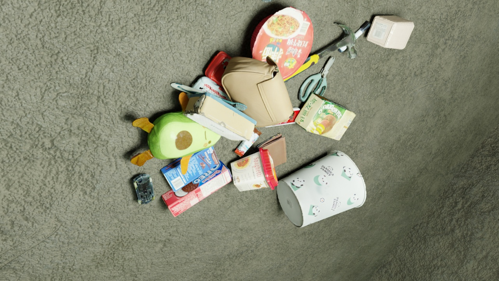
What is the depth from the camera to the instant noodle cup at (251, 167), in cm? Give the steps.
Edges: (231, 171), (275, 171)
Actual size across the view ~ 13.6 cm
Size in the image = 275 - 231 = 44 px
Focal length ~ 360 px
Depth = focal length * actual size / size in the image = 360 * 13.6 / 44 = 111.3 cm
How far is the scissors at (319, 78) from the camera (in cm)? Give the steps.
Edges: (297, 94), (334, 59)
Actual size across the view ~ 15.8 cm
Size in the image = sqrt((334 - 297)**2 + (94 - 59)**2) = 51 px
Depth = focal length * actual size / size in the image = 360 * 15.8 / 51 = 111.5 cm
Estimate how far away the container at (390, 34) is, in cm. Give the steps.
Edges: (371, 24), (409, 38)
Actual size across the view ~ 12.7 cm
Size in the image = sqrt((409 - 371)**2 + (38 - 24)**2) = 40 px
Depth = focal length * actual size / size in the image = 360 * 12.7 / 40 = 114.3 cm
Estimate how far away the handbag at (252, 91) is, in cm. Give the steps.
Edges: (223, 88), (286, 88)
Actual size across the view ~ 15.7 cm
Size in the image = 286 - 223 = 63 px
Depth = focal length * actual size / size in the image = 360 * 15.7 / 63 = 89.7 cm
